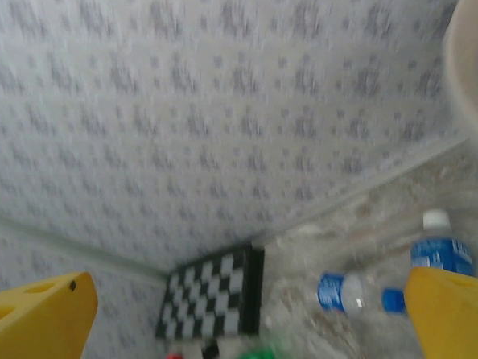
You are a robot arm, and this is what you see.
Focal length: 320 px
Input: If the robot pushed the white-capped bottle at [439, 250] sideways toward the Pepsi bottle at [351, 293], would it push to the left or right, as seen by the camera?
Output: left
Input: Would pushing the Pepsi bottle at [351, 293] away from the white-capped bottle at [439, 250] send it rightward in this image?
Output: no
